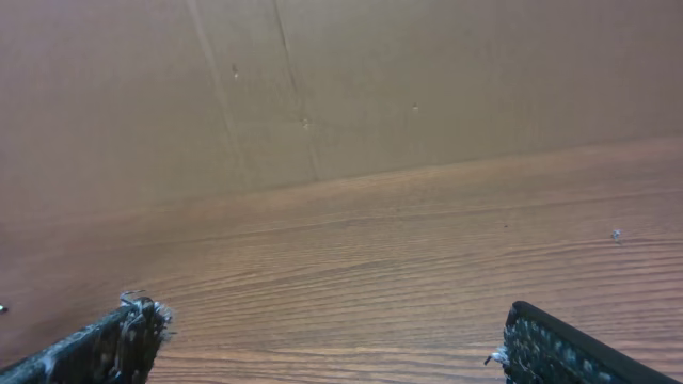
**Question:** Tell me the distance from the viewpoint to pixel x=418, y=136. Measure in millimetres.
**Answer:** 599

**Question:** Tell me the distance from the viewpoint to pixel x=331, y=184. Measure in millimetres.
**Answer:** 639

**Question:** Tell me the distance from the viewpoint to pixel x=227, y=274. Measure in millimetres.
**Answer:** 449

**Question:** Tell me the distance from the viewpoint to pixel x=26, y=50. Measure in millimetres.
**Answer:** 630

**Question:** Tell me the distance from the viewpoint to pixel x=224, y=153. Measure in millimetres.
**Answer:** 666

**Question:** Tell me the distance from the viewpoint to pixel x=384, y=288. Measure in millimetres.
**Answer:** 365

